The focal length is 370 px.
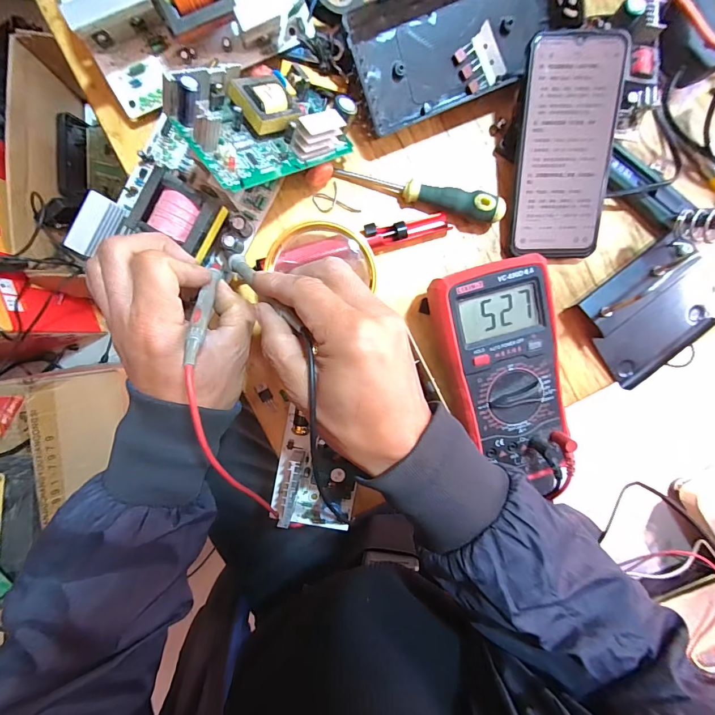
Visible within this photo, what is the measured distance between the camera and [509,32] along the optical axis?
0.306 m

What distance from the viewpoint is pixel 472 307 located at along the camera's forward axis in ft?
0.952

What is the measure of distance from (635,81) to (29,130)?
35.34 inches

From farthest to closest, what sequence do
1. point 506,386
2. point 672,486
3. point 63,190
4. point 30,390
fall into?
1. point 672,486
2. point 63,190
3. point 30,390
4. point 506,386

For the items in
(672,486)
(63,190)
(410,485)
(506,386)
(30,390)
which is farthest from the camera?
(672,486)

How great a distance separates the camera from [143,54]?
11.28 inches

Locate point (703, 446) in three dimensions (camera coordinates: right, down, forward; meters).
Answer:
(0.821, 0.211, 0.886)

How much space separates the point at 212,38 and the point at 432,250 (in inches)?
9.34

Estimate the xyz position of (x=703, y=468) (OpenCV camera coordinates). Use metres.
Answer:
(0.813, 0.260, 0.879)

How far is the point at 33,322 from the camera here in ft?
2.070

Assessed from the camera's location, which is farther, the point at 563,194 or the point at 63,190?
the point at 63,190

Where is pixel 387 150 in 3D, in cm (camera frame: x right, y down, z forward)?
(2.6, -18.0, 32.6)

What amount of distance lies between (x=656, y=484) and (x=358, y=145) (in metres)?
1.145

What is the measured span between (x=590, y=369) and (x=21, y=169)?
0.926 m

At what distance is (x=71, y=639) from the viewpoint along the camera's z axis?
22.2 centimetres

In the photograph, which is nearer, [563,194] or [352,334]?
[352,334]

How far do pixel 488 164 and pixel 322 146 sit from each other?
0.150 metres

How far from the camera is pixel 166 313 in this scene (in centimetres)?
22.5

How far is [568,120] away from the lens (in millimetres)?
298

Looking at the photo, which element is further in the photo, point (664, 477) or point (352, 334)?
point (664, 477)

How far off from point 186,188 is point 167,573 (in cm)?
26.9

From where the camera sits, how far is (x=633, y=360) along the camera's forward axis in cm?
34.6

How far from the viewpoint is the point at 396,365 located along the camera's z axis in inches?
8.17
